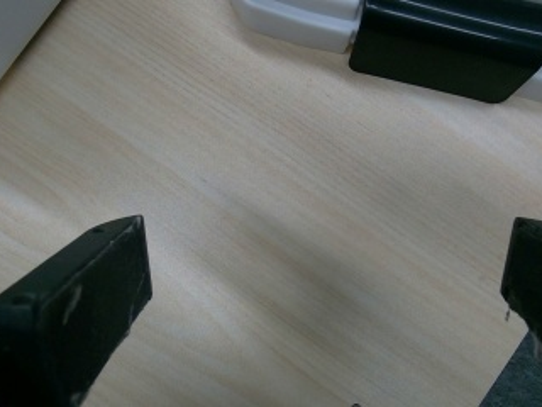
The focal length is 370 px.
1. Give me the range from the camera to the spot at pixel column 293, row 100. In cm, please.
15.2 centimeters
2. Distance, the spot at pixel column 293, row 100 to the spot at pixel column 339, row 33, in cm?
3.1 centimeters
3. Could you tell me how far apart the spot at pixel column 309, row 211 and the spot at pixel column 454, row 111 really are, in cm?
7.3 centimeters
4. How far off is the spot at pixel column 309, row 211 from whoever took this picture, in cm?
15.1 centimeters
